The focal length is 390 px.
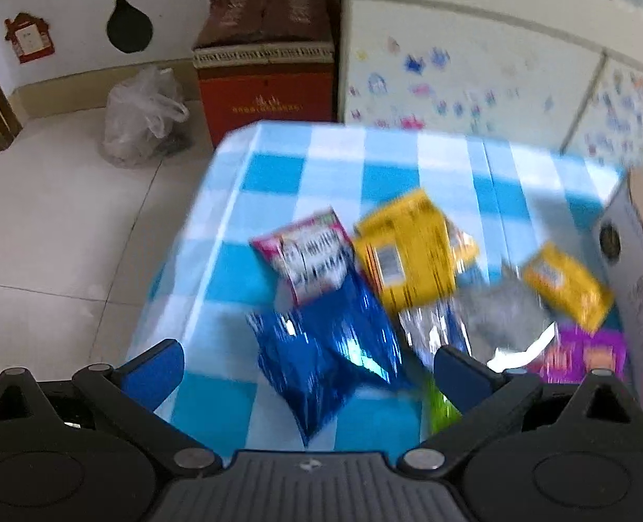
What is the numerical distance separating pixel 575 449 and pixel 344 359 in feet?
0.55

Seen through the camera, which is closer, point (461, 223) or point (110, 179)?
point (461, 223)

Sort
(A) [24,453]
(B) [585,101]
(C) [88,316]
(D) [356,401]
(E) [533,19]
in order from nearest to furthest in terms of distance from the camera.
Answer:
(A) [24,453] < (D) [356,401] < (E) [533,19] < (B) [585,101] < (C) [88,316]

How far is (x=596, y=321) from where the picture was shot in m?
0.24

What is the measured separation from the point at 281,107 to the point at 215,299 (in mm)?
400

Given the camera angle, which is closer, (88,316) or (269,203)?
(269,203)

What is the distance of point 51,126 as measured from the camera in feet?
2.86

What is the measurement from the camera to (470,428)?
7.0 centimetres

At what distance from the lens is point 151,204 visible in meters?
0.70

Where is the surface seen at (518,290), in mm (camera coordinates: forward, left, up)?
(224, -125, -19)

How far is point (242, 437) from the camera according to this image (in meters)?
0.23

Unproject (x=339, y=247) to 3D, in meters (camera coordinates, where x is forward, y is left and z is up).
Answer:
(0.295, -0.013, 0.010)

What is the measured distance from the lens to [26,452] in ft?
0.16

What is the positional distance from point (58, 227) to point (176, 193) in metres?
0.27

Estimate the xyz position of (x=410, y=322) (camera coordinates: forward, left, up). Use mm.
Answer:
(234, -55, -38)

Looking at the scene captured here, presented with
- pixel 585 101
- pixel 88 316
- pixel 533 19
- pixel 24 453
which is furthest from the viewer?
pixel 88 316

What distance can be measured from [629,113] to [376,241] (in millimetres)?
360

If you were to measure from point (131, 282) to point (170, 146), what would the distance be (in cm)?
33.4

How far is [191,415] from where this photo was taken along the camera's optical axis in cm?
23.6

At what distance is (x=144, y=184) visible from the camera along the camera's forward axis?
733mm

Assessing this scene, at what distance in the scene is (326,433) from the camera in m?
0.23

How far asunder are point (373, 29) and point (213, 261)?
0.25 m

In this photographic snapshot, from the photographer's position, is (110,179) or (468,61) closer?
(468,61)
